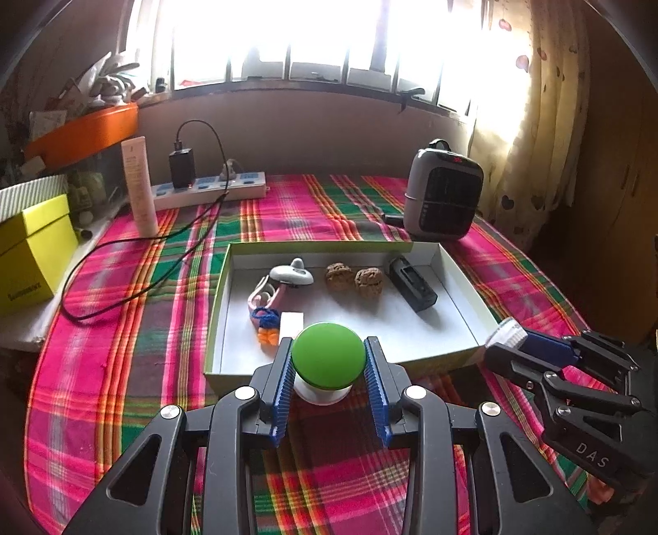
Measured from the camera, the green-capped white jar at 328,358 is 10 centimetres away.
The segment joining the shallow white box at 461,284 and the grey fan heater at 444,191 has a length of 14 centimetres.
In the comparison between the power strip at 206,189 and the tall white tube at 140,187, the closer to the camera is the tall white tube.
In reality, the black charger at 412,284 is 3 centimetres wide.
Given the small blue-orange charm at 265,325 and the black charger at 412,284, the farther one from the lens is the black charger.
